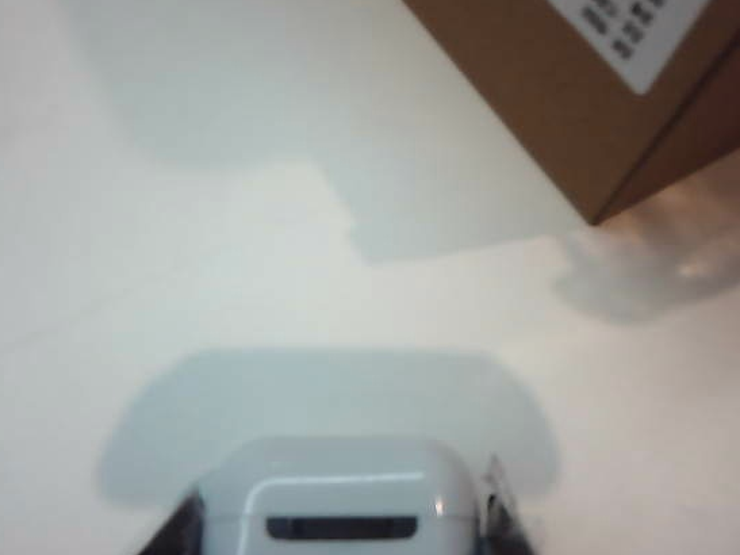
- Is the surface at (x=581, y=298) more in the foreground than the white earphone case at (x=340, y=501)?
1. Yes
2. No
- 2
